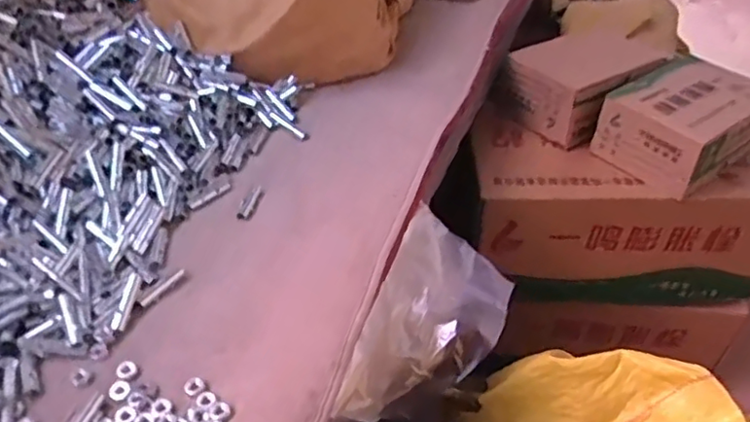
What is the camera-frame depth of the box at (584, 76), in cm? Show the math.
Opposite edges: (491, 97), (674, 47)
True size across the view ~ 25.4 cm
Size in the image = sqrt((674 - 491)**2 + (97 - 47)**2) = 190 px
Focal length ~ 610 px
Depth = focal length * true size / size in the image = 610 * 25.4 / 190 = 81.5 cm
